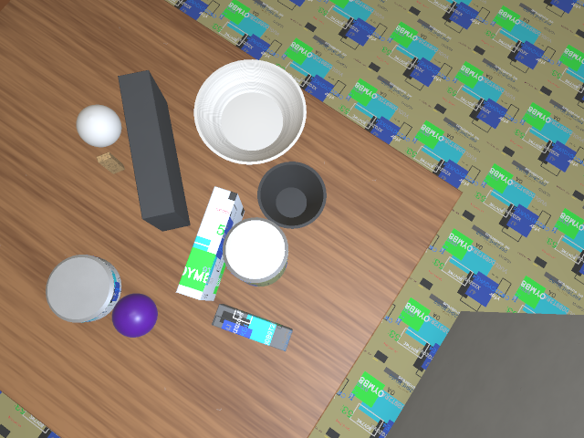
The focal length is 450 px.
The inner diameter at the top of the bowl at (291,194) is 8.1 cm.
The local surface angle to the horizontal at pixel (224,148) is 51 deg.
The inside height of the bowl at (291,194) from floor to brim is 4.4 cm.
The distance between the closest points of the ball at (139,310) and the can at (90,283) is 0.8 cm.
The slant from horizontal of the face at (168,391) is 0 deg.
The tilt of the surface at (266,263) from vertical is 90 deg.
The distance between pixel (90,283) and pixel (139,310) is 7.7 cm.
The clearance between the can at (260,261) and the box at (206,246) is 0.4 cm.
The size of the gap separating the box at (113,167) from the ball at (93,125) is 2.3 cm.
